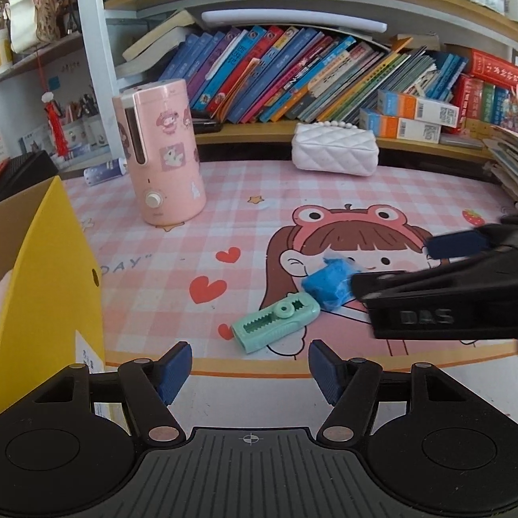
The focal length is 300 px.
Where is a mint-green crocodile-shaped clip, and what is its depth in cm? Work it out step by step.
Pixel: (275, 322)
Edge pixels: (269, 306), (284, 336)
Size in the image = √((284 − 269)² + (336 − 306)²) = 34 px
Real size ≈ 2.5 cm
Depth = focal length × real size ÷ size in the image = 300 × 2.5 ÷ 34 = 22.1 cm
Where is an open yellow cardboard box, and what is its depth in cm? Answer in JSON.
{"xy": [52, 279], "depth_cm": 15.4}
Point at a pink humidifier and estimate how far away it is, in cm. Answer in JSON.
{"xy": [161, 154], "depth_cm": 27.3}
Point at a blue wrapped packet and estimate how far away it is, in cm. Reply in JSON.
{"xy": [326, 288], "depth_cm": 22.0}
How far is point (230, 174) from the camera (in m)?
0.419
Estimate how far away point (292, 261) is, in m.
0.276
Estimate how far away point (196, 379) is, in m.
0.194
